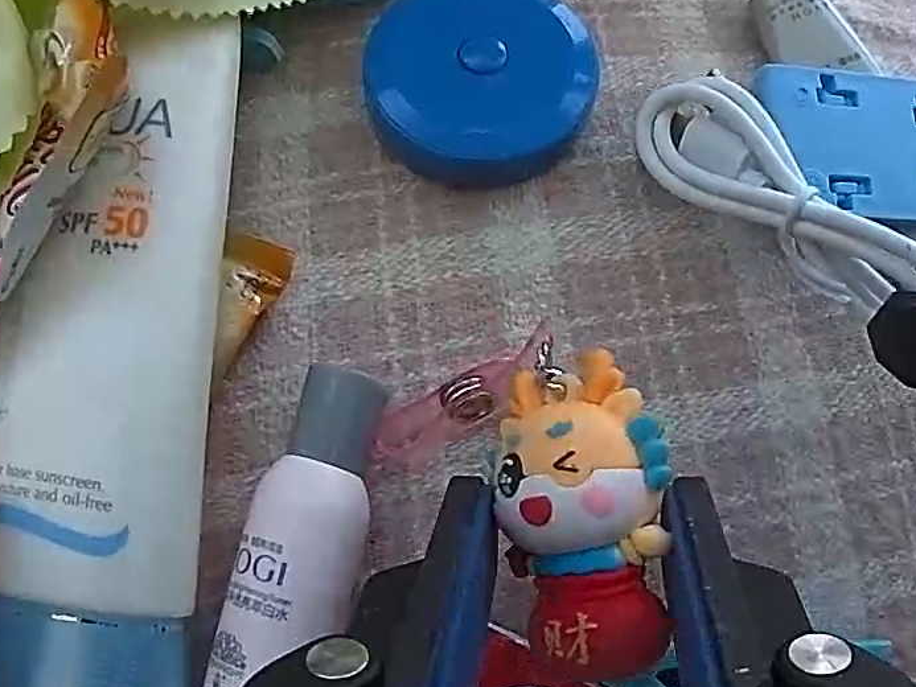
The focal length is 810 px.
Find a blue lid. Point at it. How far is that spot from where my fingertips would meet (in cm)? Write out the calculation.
Where the fingertips would meet: at (578, 500), depth ≈ 13.1 cm
Blue lid: at (479, 74), depth ≈ 15.7 cm
Forward = object depth - fingertip depth = 15.7 - 13.1 = 2.6 cm
Right of the fingertips ≈ -2.0 cm
Down from the fingertips ≈ -7.8 cm
Straight-line distance = √(forward² + right² + down²) = √(2.6² + (-2.0)² + (-7.8)²) = 8.5 cm
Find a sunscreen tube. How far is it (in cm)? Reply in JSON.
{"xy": [90, 403], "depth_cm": 10.4}
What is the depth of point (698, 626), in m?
0.086
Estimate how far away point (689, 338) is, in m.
0.157
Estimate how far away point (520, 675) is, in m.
0.122
